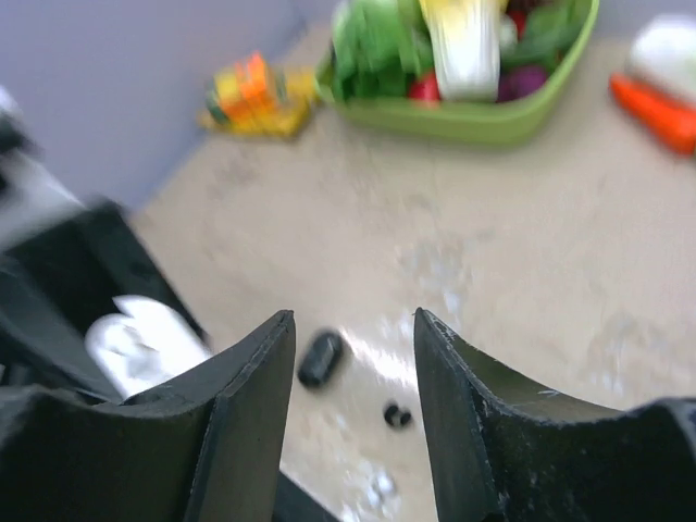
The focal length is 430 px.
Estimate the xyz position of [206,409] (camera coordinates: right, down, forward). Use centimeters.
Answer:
(-2.3, 2.2, 6.5)

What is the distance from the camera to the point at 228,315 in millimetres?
551

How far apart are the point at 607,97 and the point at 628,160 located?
0.362ft

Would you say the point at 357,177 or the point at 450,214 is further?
the point at 357,177

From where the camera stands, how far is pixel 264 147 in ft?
2.36

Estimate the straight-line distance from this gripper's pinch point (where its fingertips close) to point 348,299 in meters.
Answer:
0.36

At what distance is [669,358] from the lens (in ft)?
1.22

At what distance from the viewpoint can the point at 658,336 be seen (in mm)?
382

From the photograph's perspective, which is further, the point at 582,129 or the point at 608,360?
the point at 582,129

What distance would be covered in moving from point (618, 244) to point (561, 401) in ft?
1.45

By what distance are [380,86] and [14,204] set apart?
1.390ft

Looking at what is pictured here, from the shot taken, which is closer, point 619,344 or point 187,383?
point 187,383

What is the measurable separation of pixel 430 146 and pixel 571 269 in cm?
26.1

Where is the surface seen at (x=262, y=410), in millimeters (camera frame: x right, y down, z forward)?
(-22, 33, 98)

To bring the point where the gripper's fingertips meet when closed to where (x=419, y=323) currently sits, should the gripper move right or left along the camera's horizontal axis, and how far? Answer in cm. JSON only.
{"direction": "right", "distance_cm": 2.1}

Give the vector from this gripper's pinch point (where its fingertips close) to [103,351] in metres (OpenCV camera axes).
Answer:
(-0.116, 0.021, 0.048)

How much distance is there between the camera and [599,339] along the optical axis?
1.301ft

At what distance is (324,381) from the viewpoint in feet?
1.46

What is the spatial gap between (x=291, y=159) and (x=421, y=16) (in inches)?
10.80

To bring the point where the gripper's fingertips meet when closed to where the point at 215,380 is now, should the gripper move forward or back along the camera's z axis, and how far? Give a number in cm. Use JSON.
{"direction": "back", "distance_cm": 6.5}

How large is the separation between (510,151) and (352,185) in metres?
0.21

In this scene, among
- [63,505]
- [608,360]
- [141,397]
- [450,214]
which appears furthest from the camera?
[450,214]

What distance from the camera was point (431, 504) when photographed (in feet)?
1.21

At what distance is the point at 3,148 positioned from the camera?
0.19 meters

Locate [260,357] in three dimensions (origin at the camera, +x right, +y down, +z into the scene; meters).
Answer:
(-0.022, 0.020, 0.098)

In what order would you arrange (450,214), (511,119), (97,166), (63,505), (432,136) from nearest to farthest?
(63,505)
(511,119)
(450,214)
(432,136)
(97,166)

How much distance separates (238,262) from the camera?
0.59 meters
